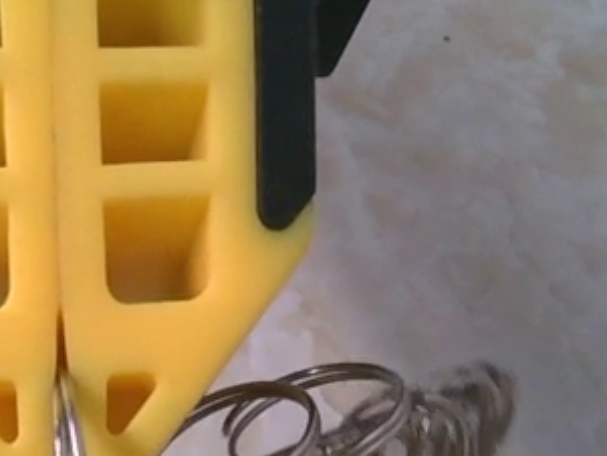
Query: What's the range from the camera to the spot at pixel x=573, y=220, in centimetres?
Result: Estimated at 43.1 cm.
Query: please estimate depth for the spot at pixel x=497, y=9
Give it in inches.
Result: Approximately 21.5 in.
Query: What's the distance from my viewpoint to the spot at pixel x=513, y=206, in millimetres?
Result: 433 mm, roughly.
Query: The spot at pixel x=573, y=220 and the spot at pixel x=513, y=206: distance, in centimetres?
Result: About 3.0 cm, straight-line.
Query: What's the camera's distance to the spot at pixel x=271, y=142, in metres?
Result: Maybe 0.079 m.
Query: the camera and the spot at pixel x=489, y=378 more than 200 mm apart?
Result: Yes.
